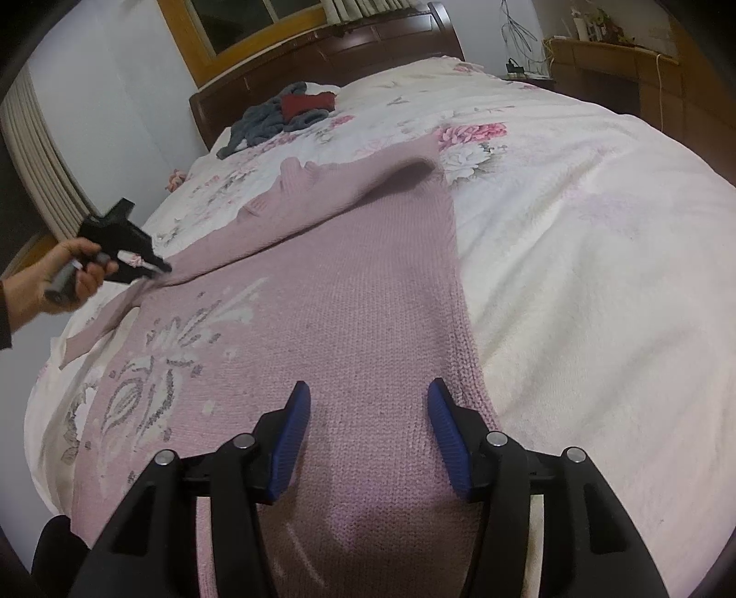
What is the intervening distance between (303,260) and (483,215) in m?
0.152

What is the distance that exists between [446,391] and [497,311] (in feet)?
0.171

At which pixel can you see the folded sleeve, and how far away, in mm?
(322, 203), 316 mm

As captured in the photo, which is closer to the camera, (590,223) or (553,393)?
(553,393)

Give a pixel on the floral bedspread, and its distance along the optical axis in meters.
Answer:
(575, 230), 0.142 meters

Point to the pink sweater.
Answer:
(349, 322)

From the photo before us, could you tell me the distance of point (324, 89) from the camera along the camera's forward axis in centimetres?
117.0

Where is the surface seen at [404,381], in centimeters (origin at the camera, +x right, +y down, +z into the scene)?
(1.7, 3.1, 12.5)

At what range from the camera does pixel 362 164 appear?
1.109 ft

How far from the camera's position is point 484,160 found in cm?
24.3

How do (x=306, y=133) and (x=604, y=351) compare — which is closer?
(x=604, y=351)

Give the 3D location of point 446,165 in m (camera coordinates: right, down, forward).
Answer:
(0.082, -0.156, 0.259)

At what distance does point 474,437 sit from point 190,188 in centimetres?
126.4

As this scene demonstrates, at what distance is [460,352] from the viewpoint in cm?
11.8

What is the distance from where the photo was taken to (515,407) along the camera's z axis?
0.322 ft

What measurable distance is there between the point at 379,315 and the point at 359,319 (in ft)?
0.042

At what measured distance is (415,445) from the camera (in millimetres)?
104

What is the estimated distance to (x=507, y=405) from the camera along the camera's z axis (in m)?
0.100

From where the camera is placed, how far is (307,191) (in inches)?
15.05

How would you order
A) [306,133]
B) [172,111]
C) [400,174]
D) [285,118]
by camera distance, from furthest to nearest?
[172,111] → [285,118] → [306,133] → [400,174]

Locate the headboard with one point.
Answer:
(330, 55)
